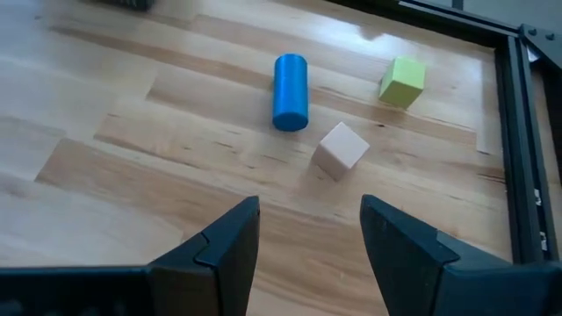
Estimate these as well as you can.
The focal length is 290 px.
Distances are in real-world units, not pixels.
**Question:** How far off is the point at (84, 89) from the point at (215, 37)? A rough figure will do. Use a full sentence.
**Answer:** The straight-line distance between the point at (215, 37) and the point at (84, 89) is 0.13 m.

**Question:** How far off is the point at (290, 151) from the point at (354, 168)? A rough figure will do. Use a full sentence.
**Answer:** The straight-line distance between the point at (354, 168) and the point at (290, 151) is 0.06 m.

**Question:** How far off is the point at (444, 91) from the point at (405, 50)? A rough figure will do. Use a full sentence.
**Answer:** The straight-line distance between the point at (405, 50) and the point at (444, 91) is 0.06 m.

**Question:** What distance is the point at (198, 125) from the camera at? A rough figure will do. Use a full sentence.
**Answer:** The distance between the lens and the point at (198, 125) is 0.24 m.

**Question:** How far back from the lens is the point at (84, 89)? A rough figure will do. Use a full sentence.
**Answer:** Along the camera's viewing axis, the point at (84, 89) is 0.24 m out.

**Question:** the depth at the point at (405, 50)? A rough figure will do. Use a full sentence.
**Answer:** In camera coordinates, the point at (405, 50) has a depth of 0.31 m.

